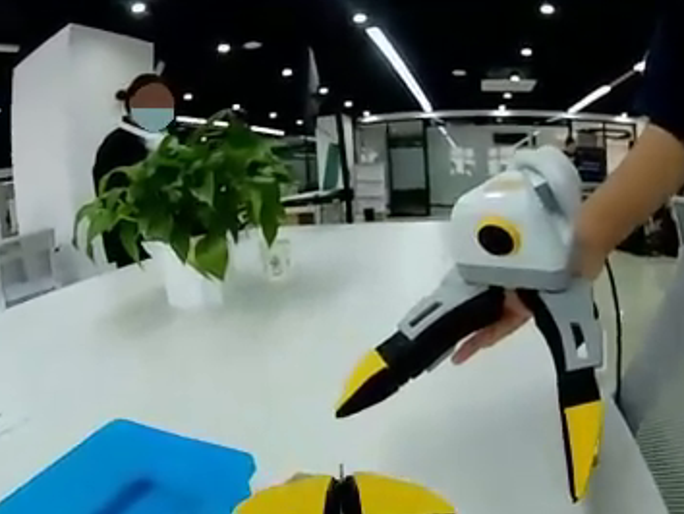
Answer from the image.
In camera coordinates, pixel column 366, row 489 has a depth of 4 inches.
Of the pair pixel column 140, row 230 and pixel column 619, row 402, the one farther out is pixel column 140, row 230.
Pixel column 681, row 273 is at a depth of 11 inches.
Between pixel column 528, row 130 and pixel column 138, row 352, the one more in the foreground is pixel column 138, row 352.
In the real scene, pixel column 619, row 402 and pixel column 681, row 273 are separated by 5 inches, point to point.
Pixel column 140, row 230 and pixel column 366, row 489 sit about 24 inches from each other.
